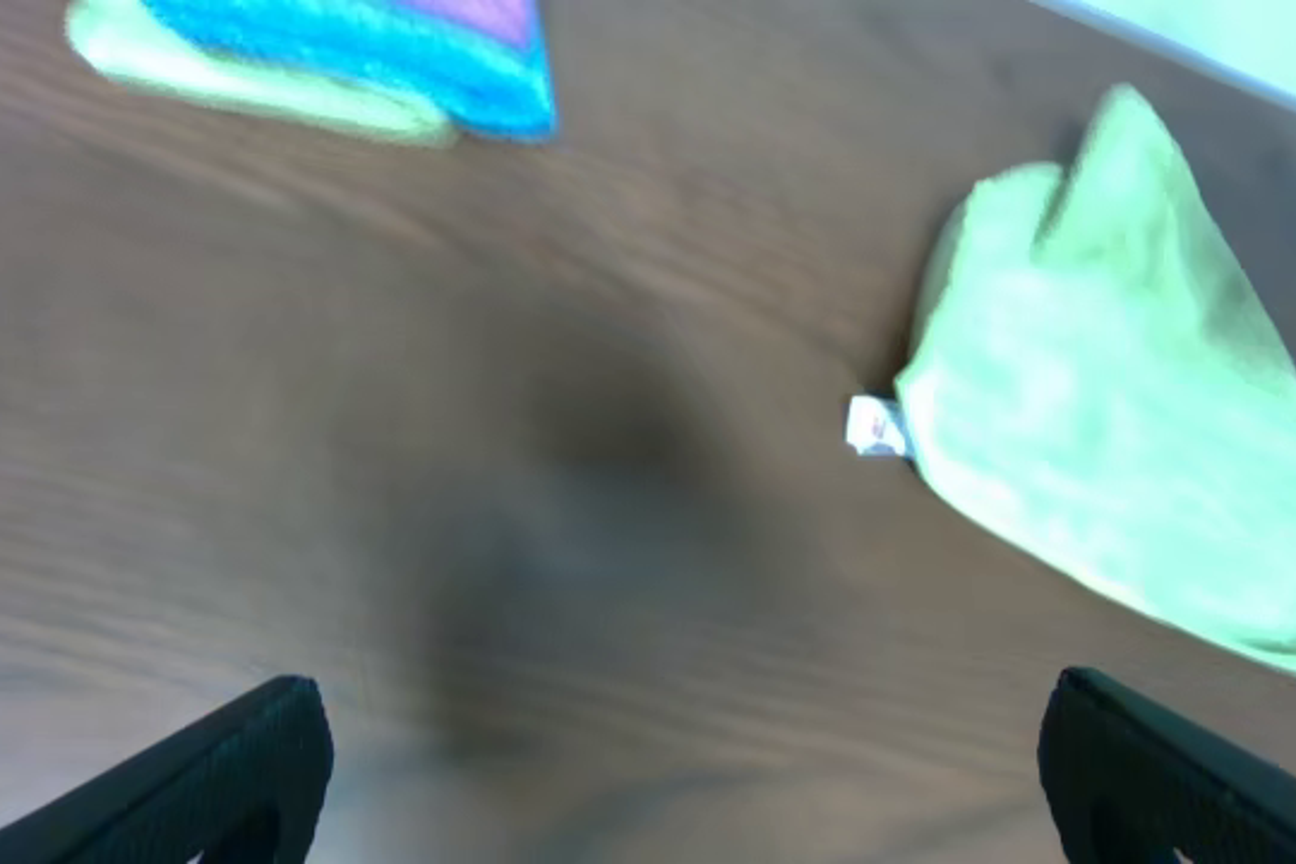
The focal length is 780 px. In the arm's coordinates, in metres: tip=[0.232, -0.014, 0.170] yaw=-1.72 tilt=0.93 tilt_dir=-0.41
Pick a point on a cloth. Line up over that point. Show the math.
Cloth: pixel (1114, 423)
Going straight down, the gripper lands at: (475, 757)
Gap right in the picture ≈ 0.308 m
Gap up in the picture ≈ 0.168 m
Picture right, in the arm's axes = (cos(yaw), sin(yaw)) = (cos(-1.72), sin(-1.72)) = (-0.149, -0.989)
Picture up, in the arm's axes = (-sin(yaw), cos(yaw)) = (0.989, -0.149)
Move = gap right · picture right + gap up · picture up = 0.308 · (-0.149, -0.989) + 0.168 · (0.989, -0.149) = (0.120, -0.330) m
Goal = tip + move = (0.232, -0.014) + (0.120, -0.330) = (0.352, -0.344) m
Distance to move = √(0.120² + (-0.330)²) = 0.351 m
Already lined up (within 0.02 m)? 0.351 ≥ 0.02, so no
